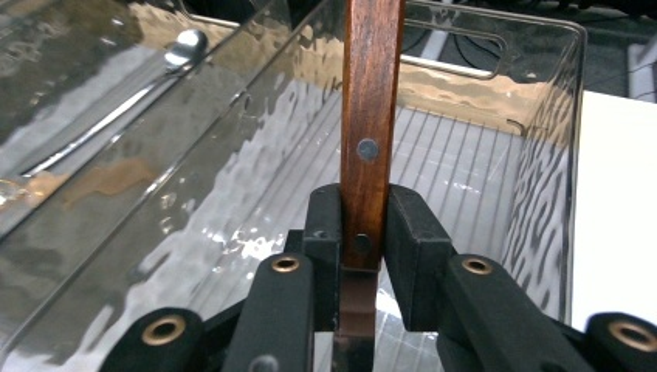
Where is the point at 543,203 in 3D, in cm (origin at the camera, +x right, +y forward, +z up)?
(9.6, 15.0, -0.8)

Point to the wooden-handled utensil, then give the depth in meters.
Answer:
[371, 109], 0.079 meters

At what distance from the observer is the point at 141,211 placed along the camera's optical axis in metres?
0.136

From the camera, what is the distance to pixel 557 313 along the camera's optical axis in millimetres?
106

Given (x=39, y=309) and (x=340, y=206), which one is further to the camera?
(x=39, y=309)

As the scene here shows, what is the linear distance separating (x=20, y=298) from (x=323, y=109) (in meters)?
0.208

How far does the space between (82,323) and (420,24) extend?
24.1 centimetres

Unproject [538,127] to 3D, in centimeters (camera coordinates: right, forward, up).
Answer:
(12.9, 20.6, 3.6)

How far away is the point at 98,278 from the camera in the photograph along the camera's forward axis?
125 mm

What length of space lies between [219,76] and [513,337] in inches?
7.87

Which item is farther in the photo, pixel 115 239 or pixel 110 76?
pixel 110 76

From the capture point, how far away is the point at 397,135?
0.245 meters

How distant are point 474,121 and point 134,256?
0.231 m

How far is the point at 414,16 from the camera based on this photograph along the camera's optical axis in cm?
22.1

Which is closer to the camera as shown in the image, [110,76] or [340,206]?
[340,206]

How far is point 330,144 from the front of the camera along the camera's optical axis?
0.804 feet

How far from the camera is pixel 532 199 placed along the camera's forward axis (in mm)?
170

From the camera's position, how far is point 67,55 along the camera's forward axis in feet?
0.947
